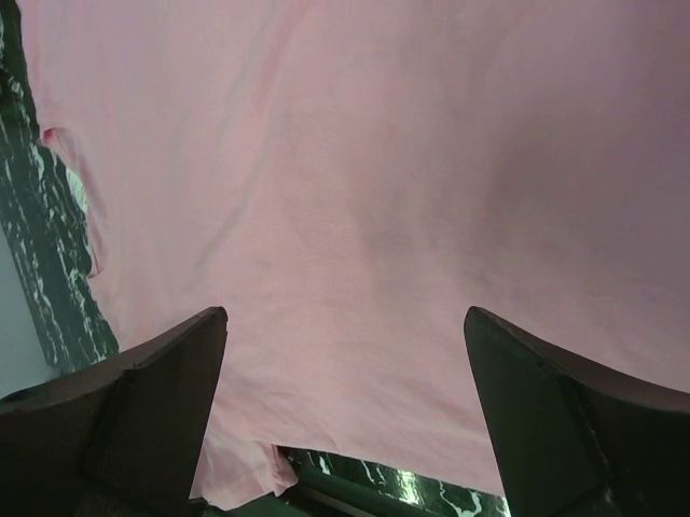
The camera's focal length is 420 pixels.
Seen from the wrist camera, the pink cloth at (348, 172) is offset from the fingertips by 0.2 centimeters to the right.
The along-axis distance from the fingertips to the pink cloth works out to 9.5 centimeters.
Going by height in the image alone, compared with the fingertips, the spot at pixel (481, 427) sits lower.
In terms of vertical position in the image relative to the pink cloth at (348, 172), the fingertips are further down.
